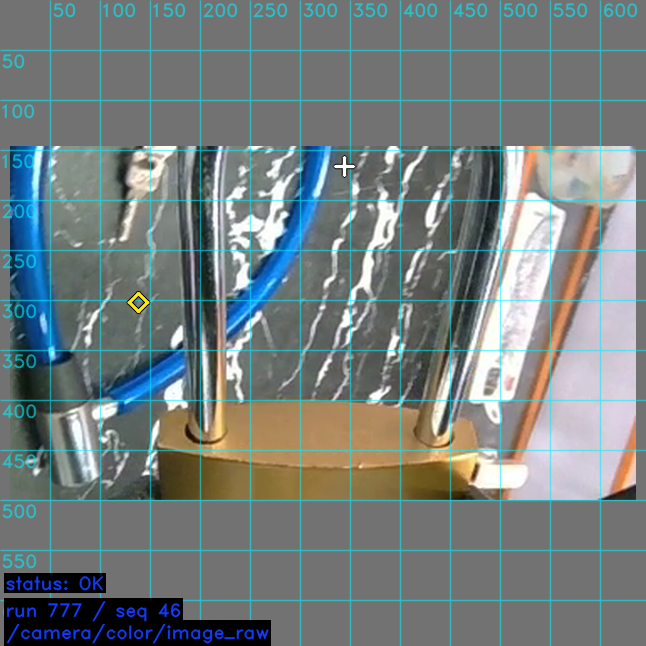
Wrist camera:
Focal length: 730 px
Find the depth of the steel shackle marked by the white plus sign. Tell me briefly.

Maybe 44.6cm.

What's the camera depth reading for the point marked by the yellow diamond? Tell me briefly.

Somewhere near 35.4cm.

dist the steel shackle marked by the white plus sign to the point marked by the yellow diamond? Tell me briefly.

Roughly 16.0cm in a straight line.

